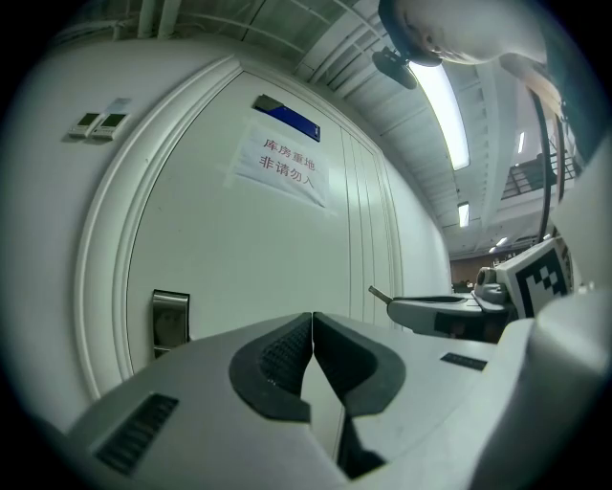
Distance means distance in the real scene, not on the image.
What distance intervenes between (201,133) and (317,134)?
0.444m

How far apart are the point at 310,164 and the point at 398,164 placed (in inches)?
55.05

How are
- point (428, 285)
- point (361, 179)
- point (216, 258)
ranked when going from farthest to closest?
point (428, 285), point (361, 179), point (216, 258)

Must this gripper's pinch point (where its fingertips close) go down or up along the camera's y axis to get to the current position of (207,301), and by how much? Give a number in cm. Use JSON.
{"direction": "down", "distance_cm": 6.1}

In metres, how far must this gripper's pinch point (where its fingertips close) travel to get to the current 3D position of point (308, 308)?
0.274

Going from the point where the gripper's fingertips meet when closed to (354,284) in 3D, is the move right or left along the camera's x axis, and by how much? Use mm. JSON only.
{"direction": "right", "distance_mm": 150}

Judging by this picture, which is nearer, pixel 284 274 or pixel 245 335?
pixel 245 335

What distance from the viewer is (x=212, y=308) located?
235 mm

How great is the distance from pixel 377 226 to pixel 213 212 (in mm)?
648

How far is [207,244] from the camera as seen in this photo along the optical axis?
0.830ft

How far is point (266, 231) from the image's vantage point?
33.3 centimetres

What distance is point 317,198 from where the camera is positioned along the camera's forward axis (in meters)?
0.451

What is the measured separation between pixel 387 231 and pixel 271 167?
640mm

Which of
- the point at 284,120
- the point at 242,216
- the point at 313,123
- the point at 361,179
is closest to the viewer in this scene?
the point at 242,216

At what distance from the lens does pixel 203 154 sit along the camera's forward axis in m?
0.268

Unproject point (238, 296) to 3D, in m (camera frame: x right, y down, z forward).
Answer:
(-0.144, 0.111, 0.270)

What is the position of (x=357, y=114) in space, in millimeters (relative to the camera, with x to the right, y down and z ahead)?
(422, -1118, 974)

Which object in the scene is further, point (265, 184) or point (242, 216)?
point (265, 184)

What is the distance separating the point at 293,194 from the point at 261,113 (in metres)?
0.330

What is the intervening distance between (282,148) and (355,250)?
1.399 ft

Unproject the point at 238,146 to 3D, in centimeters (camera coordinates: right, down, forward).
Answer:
(-18.8, -25.7, 32.3)

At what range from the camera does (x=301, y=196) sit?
414 mm

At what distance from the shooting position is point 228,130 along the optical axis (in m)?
0.311

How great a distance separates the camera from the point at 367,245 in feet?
1.859

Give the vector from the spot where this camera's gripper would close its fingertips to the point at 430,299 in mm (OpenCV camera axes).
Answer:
(152, 21, 39)

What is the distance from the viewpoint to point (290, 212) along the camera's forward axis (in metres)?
0.381

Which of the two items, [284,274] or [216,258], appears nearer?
[216,258]
